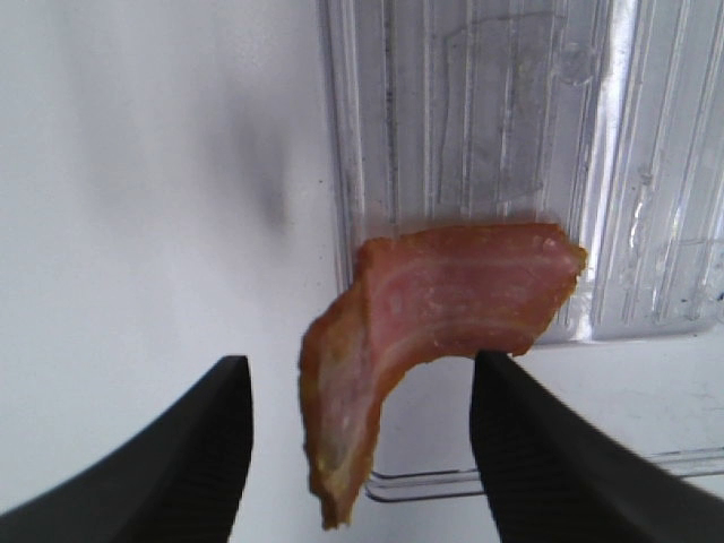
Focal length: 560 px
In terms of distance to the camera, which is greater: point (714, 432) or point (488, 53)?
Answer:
point (714, 432)
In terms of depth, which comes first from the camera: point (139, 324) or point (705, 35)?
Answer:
point (705, 35)
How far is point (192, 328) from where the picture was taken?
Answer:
18.1 cm
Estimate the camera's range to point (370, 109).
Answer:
15.3 cm
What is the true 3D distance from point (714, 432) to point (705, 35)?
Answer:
14.9 cm
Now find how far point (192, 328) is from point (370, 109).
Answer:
9.0 cm
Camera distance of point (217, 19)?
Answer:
14.1 cm
